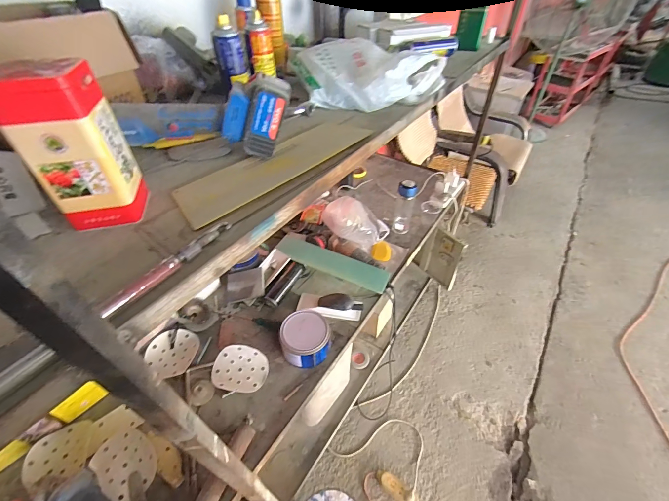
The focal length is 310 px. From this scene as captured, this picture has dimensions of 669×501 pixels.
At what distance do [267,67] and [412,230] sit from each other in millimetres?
794

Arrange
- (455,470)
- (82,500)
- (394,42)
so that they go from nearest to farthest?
(82,500) < (394,42) < (455,470)

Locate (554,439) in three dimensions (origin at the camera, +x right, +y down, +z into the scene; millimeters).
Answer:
(920, 789, 1305)

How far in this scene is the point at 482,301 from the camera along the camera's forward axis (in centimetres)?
178.1

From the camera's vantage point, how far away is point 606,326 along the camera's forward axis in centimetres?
160.8

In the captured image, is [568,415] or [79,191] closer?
[79,191]

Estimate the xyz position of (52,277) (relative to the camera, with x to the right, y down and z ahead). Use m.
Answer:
(-0.192, 0.019, 0.212)

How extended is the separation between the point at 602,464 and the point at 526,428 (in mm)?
264

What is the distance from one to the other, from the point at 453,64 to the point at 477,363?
131.3 cm

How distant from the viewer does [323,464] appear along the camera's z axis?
125.3 centimetres

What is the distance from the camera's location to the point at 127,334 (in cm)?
28.8

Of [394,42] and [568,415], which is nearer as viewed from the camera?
[394,42]

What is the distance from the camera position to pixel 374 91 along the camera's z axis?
25.56 inches

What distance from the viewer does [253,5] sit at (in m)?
0.756

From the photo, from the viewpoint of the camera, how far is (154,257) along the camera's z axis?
0.363 meters

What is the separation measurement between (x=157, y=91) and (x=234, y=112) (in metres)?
0.329

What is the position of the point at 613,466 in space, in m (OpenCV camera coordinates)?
(1.092, 0.845, 1.222)

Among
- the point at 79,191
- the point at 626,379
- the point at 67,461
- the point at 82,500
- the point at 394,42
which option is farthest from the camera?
the point at 626,379

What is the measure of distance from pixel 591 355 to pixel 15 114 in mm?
2069

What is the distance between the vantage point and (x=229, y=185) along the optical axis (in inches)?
18.16

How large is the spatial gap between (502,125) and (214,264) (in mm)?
2782

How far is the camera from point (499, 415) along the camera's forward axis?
137.9cm

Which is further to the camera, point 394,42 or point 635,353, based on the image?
point 635,353
